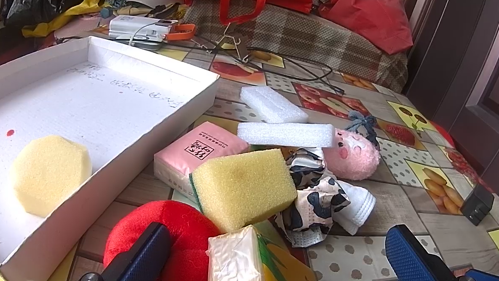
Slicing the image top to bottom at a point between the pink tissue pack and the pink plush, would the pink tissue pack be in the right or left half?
Left

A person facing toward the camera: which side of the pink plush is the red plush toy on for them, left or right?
Right

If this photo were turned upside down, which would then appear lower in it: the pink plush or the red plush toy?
The pink plush

